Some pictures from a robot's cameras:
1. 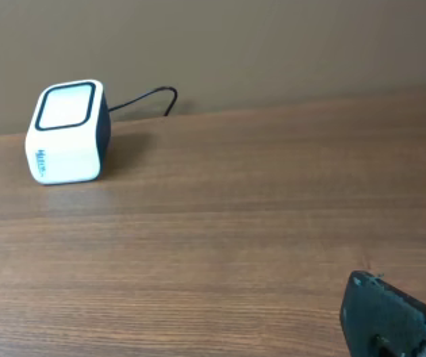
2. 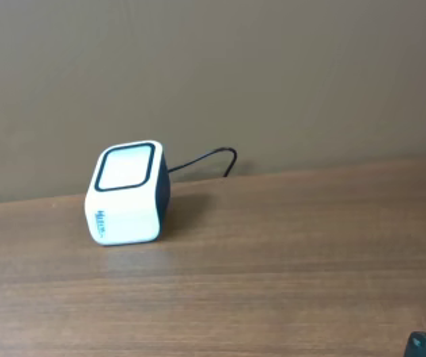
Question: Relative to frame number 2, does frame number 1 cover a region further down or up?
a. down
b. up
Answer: a. down

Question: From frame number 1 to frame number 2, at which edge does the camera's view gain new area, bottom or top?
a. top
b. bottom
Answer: a. top

